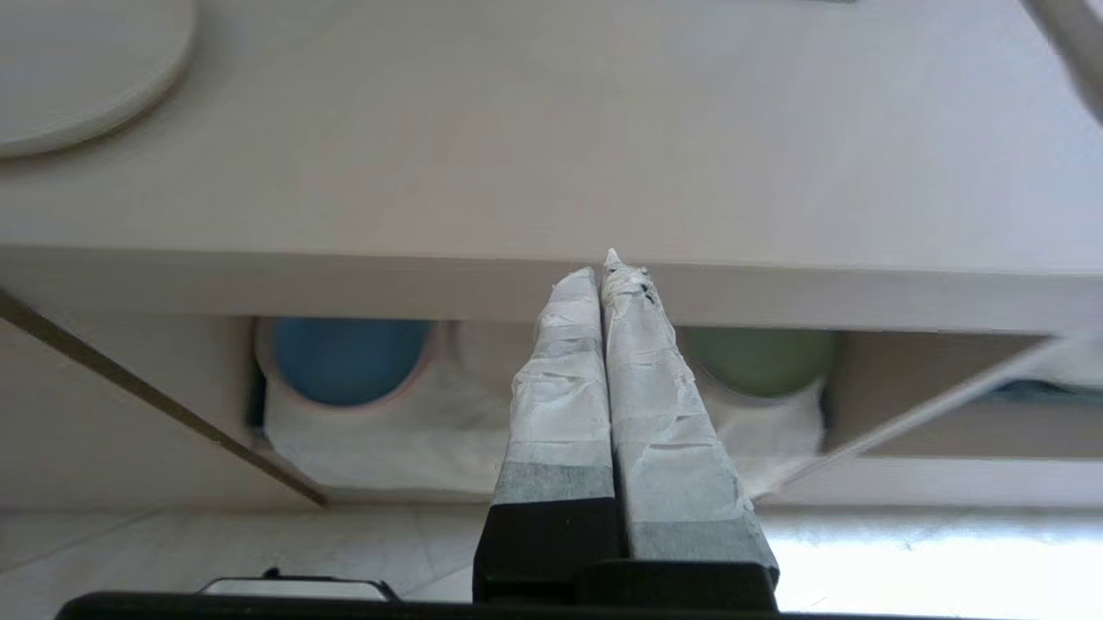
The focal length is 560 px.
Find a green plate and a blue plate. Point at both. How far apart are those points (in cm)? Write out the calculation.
Green plate: pixel (763, 356), depth ≈ 76.1 cm
Blue plate: pixel (350, 356), depth ≈ 72.8 cm
Gap across the image ≈ 55.8 cm
Depth gap = 76.1 - 72.8 = 3.3 cm
Distance = sqrt(gap across the image^2 + depth gap^2) = sqrt(55.8^2 + 3.3^2) = 55.9 cm
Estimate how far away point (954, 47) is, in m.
0.448
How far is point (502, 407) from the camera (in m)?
0.723
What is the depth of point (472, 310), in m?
0.377
